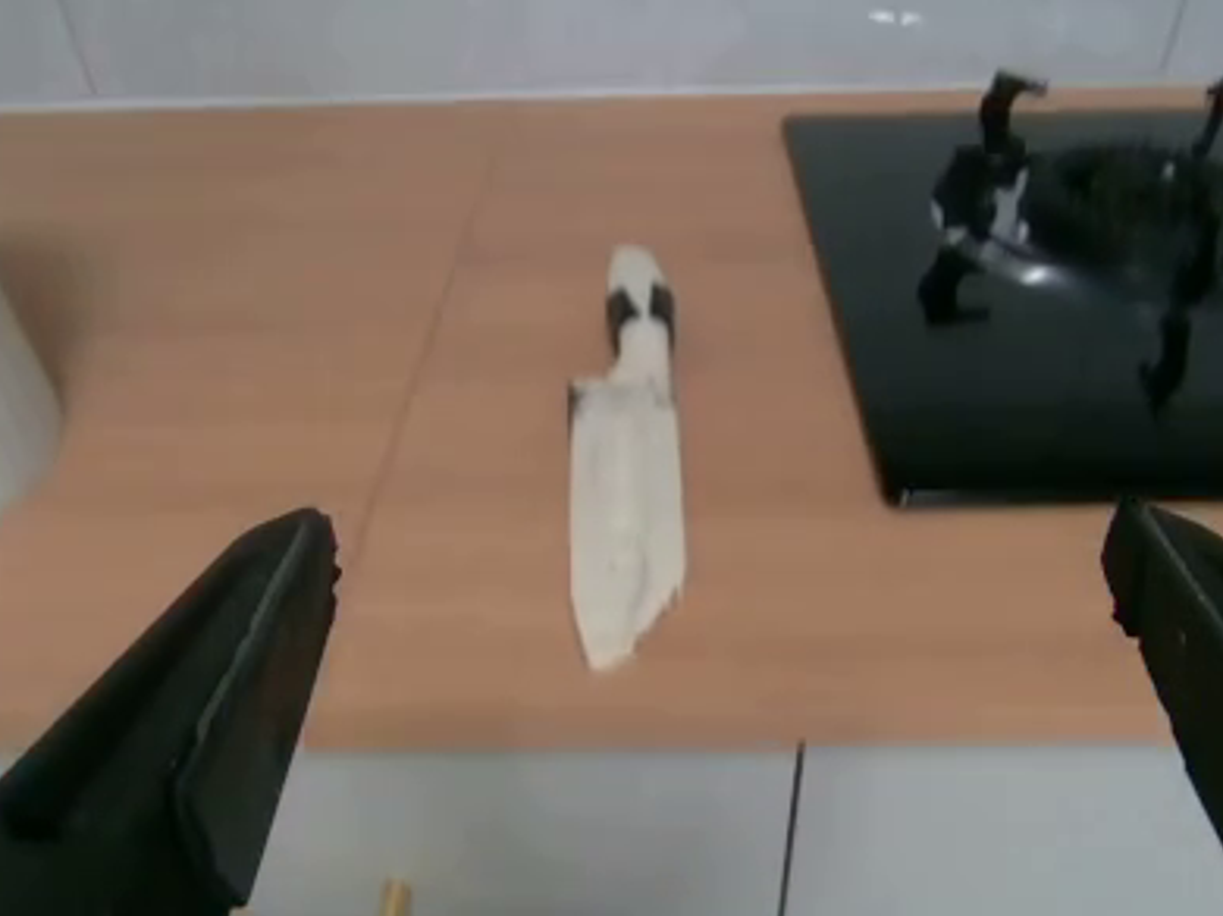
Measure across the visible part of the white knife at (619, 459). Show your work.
Physical size ≈ 3.9 cm
Edge pixels: (572, 459), (678, 459)
Apparent size = 678 − 572 = 106 px
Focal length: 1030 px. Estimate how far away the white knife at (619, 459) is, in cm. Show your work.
Distance = focal length × physical size / apparent size = 1030 × 3.9 / 106 = 37.9 cm
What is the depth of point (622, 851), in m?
0.36
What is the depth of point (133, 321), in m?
0.48
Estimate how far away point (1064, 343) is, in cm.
43.4
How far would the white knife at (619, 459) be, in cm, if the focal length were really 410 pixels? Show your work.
Distance = focal length × physical size / apparent size = 410 × 3.9 / 106 = 15.1 cm
